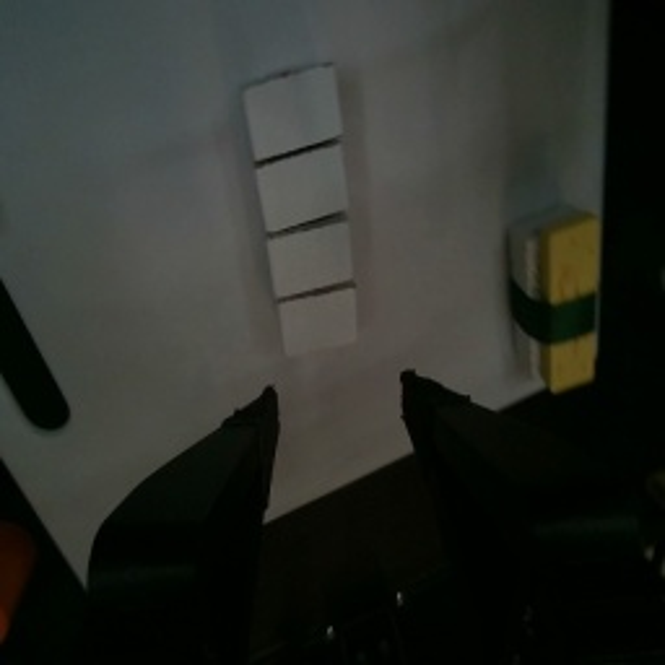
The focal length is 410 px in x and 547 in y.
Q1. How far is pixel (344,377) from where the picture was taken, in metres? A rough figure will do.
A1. 0.24

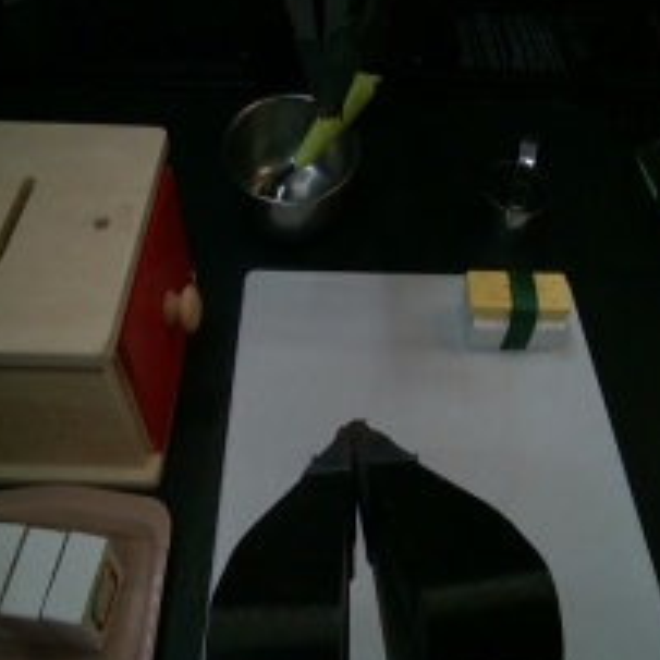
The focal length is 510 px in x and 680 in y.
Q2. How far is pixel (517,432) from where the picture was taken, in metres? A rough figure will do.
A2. 0.33

